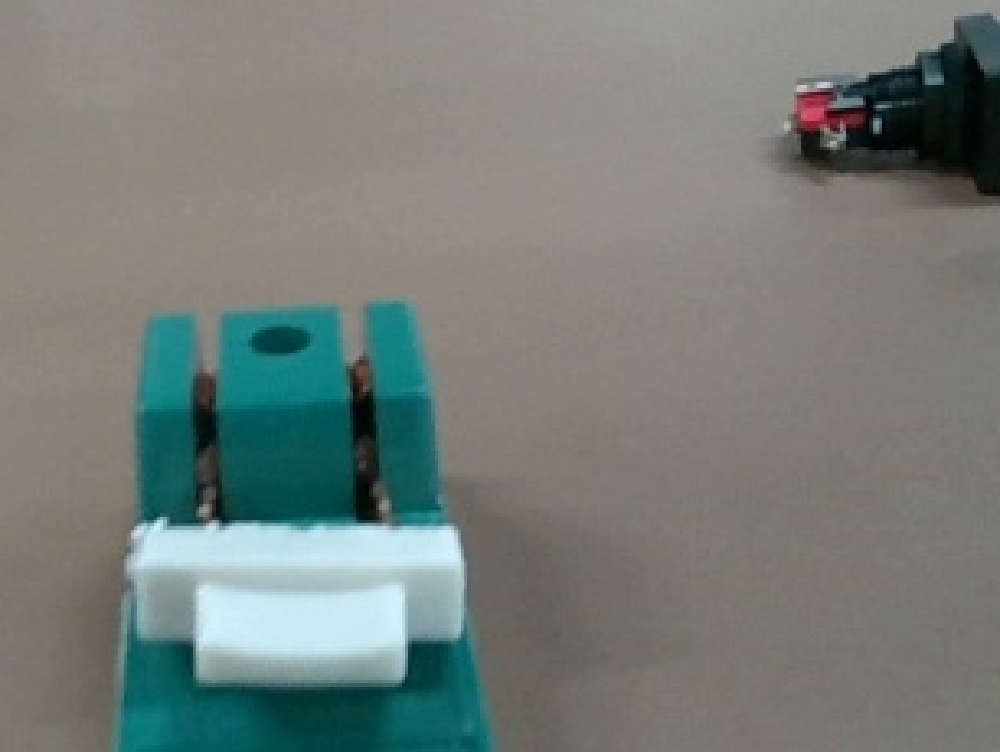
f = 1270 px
- Give me the depth of the white lever @ (292, 603).
- ~140 millimetres.
- What is the longest dimension of the white lever @ (292, 603)?
- ~37 millimetres.
